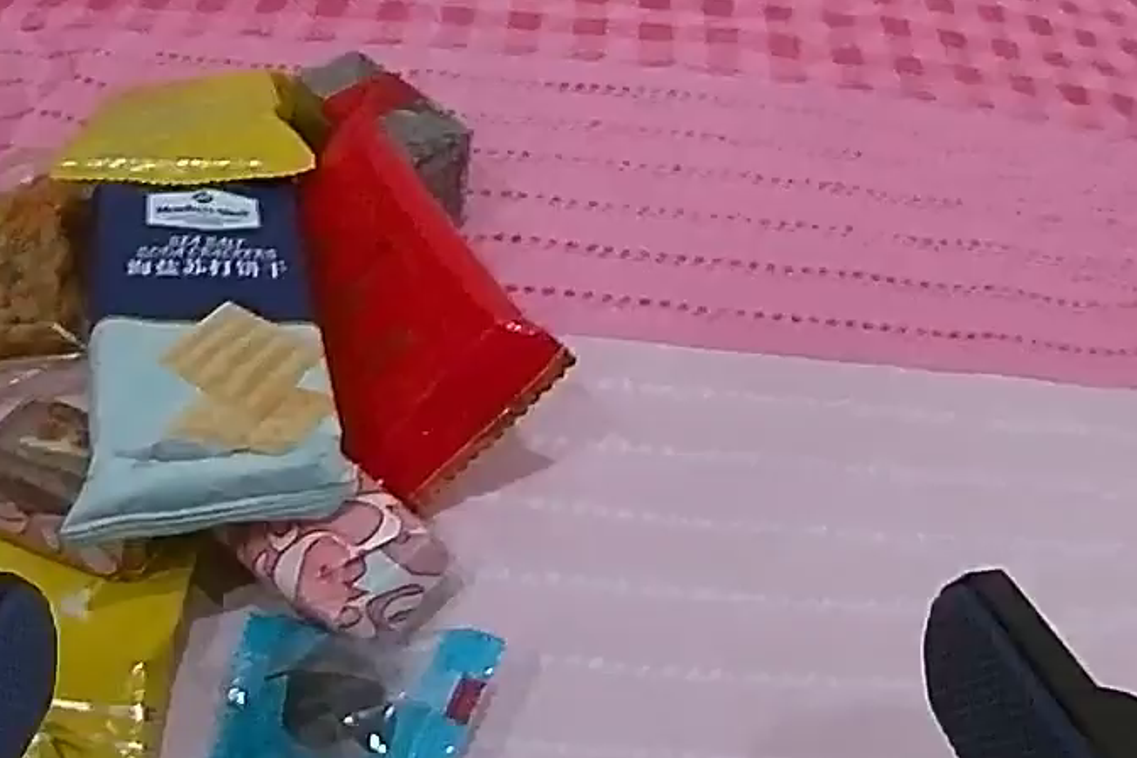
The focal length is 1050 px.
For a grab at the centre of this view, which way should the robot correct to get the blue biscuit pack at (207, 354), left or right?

Left.

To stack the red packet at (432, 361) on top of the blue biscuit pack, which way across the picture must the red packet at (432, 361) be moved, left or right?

Left.

